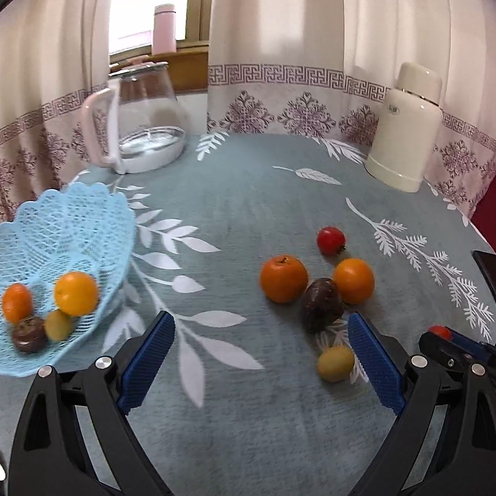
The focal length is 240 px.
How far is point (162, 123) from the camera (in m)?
0.37
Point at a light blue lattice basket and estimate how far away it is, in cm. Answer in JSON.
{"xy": [71, 225], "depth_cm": 20.8}
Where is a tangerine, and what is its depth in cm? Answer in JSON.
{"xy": [284, 278], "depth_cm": 17.8}
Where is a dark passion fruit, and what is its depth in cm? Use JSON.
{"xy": [321, 304], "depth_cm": 15.3}
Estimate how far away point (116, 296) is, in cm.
18.2
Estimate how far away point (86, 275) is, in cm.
15.8
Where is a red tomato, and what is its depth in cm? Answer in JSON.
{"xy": [330, 239], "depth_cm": 22.4}
